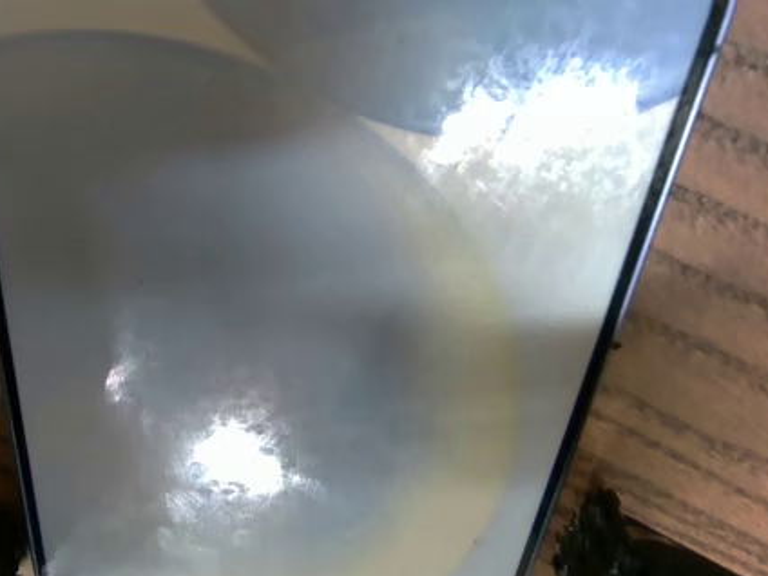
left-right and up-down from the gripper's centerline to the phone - 0.3 centimetres right and 5.5 centimetres up.
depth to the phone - 7.1 centimetres.
